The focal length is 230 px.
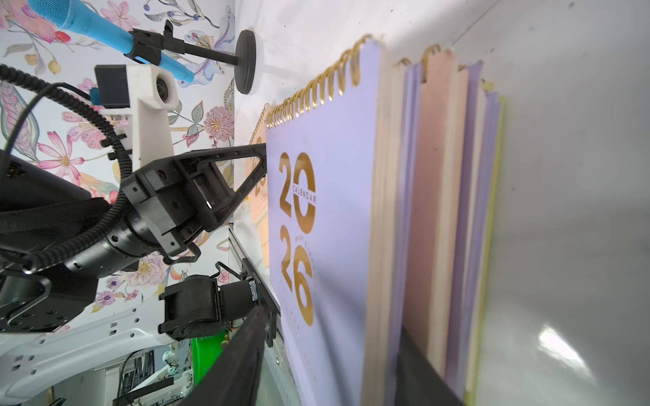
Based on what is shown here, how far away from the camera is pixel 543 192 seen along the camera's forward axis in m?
0.09

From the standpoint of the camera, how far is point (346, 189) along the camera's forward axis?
3.03 inches

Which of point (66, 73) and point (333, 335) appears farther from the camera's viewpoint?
point (66, 73)

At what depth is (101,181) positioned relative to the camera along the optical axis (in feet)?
1.80

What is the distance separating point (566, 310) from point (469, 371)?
0.05 metres

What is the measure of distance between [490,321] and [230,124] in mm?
704

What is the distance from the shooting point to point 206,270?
714mm

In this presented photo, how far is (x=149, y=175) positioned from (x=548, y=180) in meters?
0.22

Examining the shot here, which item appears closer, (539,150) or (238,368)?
(238,368)

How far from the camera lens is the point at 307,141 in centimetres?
10.4

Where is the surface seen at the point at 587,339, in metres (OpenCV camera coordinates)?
(0.102, 0.051, 0.085)

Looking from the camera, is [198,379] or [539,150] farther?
[198,379]

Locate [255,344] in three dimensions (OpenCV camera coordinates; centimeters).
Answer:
(-2.2, 5.0, 8.1)

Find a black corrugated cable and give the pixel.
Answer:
(87, 116)

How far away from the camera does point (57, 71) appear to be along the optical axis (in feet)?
1.59

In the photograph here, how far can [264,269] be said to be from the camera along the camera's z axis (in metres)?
0.41

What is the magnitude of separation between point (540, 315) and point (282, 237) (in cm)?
13.3

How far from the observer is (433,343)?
0.277ft
